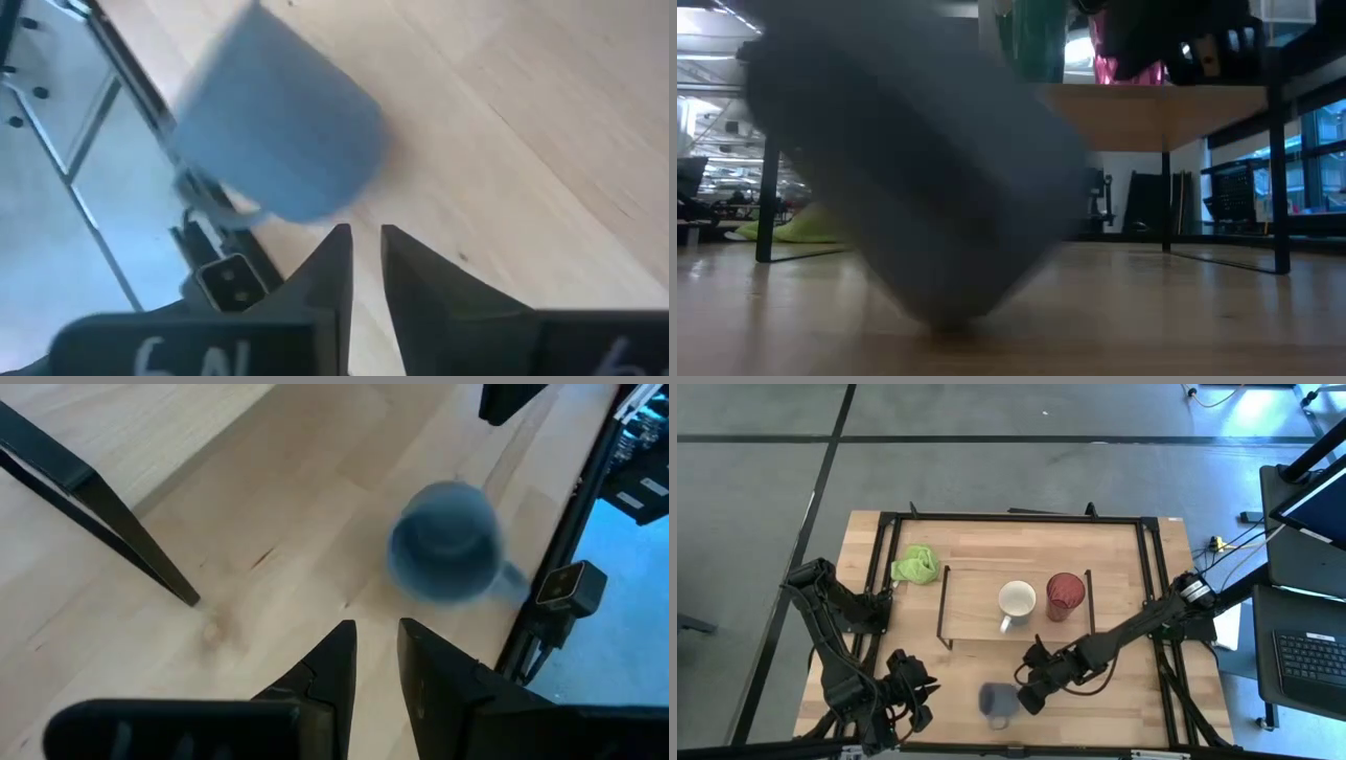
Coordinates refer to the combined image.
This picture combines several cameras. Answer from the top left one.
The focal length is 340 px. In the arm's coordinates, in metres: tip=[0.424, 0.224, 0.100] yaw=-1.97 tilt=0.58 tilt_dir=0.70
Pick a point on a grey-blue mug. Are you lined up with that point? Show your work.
Grey-blue mug: at (278, 125)
Going straight down, the gripper lands at: (445, 204)
Error right in the picture ~ -0.050 m
Error up in the picture ~ 0.041 m
Picture right, in the arm's axes = (cos(yaw), sin(yaw)) = (cos(-1.97), sin(-1.97)) = (-0.389, -0.921)
Picture up, in the arm's axes = (-sin(yaw), cos(yaw)) = (0.921, -0.389)
Move = error right * picture right + error up * picture up = -0.050 * (-0.389, -0.921) + 0.041 * (0.921, -0.389) = (0.057, 0.030) m
Goal = tip + move = (0.424, 0.224) + (0.057, 0.030) = (0.481, 0.254) m
Length of the move = sqrt(0.057**2 + 0.030**2) = 0.064 m
Lined up (within 0.02 m)? 0.064 >= 0.02, so no
